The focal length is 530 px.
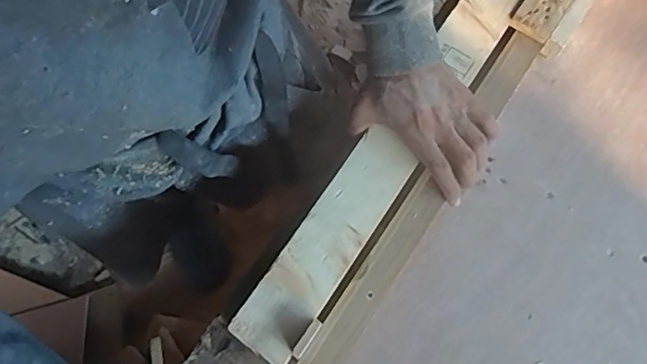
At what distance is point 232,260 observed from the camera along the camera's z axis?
54.18 inches

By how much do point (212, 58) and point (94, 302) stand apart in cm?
113.7

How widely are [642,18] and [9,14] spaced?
658 mm

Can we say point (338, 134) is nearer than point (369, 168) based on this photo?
No

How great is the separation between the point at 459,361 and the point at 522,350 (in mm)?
63

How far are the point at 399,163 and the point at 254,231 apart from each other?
889mm

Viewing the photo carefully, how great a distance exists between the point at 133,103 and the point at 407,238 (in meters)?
0.303

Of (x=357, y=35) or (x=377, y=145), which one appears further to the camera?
(x=357, y=35)

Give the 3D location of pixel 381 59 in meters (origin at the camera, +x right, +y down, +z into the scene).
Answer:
(0.058, -0.122, 0.517)

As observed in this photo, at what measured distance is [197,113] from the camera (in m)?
0.384

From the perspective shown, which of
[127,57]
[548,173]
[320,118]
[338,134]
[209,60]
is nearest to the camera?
[127,57]

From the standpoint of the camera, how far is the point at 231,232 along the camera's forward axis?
1395mm

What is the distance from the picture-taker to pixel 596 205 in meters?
0.558

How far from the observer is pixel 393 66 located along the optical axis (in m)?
0.516

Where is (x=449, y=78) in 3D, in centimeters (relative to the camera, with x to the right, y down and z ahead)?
(12.8, -10.5, 52.7)

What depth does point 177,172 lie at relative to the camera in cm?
47.6

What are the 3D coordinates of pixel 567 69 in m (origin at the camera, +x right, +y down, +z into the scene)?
(0.283, -0.131, 0.600)

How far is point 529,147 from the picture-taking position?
1.877 ft

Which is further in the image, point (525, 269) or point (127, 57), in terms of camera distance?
point (525, 269)

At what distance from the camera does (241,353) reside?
1.736 feet

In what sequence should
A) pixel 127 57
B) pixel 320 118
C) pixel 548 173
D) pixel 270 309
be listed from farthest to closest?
pixel 320 118 → pixel 548 173 → pixel 270 309 → pixel 127 57

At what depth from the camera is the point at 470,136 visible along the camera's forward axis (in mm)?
518

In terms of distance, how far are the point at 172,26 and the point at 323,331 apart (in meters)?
0.306
